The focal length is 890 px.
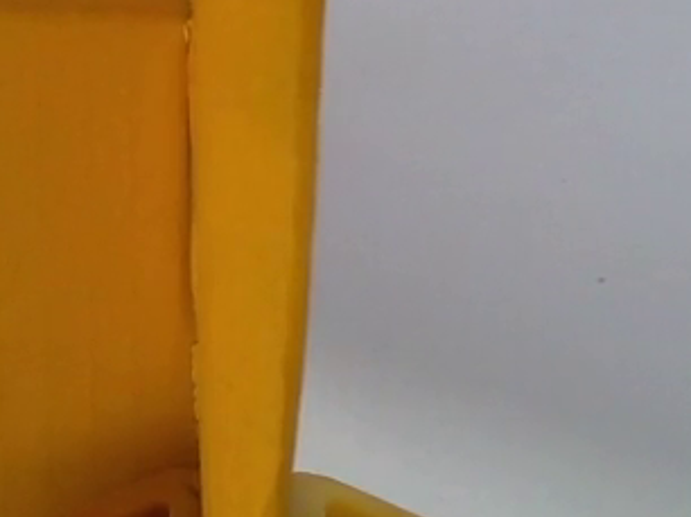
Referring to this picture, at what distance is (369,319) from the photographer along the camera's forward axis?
0.32m

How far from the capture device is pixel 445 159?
1.134 feet

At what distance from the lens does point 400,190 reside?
13.45 inches

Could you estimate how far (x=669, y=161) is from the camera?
1.103 ft

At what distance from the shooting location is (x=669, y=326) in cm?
31.0

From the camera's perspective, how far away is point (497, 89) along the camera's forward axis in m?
0.36

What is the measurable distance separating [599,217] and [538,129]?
4.3cm

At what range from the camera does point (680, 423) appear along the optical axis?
29.6cm

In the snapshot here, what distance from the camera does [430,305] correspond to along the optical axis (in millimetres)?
321

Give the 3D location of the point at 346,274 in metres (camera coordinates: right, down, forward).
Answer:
(0.000, 0.005, 0.329)

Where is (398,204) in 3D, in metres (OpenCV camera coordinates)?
(0.019, -0.021, 0.339)

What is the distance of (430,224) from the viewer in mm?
334

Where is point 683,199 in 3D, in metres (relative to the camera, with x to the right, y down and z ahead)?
(0.121, -0.022, 0.330)
